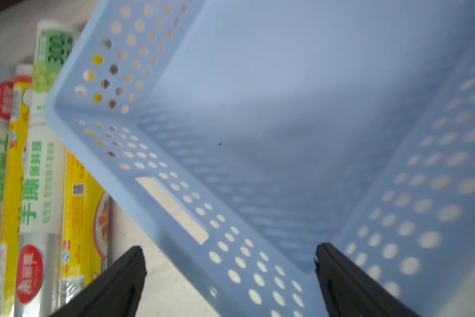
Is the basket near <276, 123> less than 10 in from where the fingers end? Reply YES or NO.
YES.
